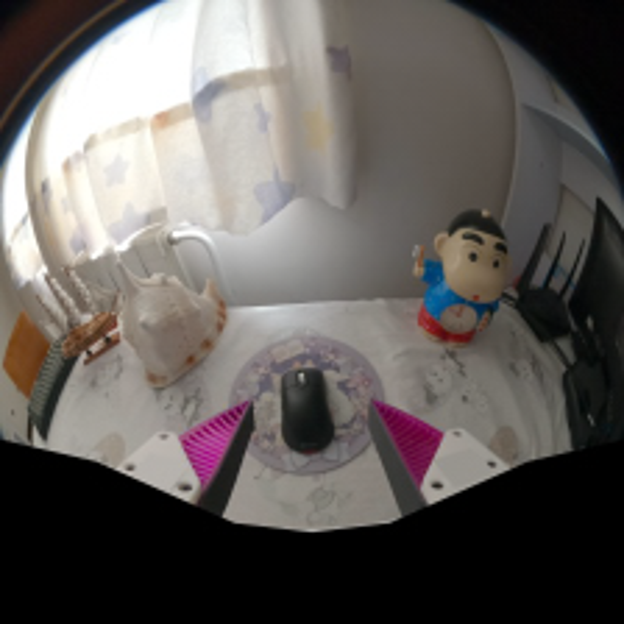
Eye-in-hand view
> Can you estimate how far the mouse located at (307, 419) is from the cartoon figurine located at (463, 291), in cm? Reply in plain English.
Taking depth into account, the cartoon figurine located at (463, 291) and the mouse located at (307, 419) are 26.3 cm apart.
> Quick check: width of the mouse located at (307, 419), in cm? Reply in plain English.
Side to side, the width of the mouse located at (307, 419) is about 5.7 cm.
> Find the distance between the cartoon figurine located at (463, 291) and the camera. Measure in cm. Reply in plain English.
The cartoon figurine located at (463, 291) appears at a camera distance of 28.0 cm.
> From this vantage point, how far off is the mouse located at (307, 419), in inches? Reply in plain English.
The distance between the lens and the mouse located at (307, 419) is 11.1 in.
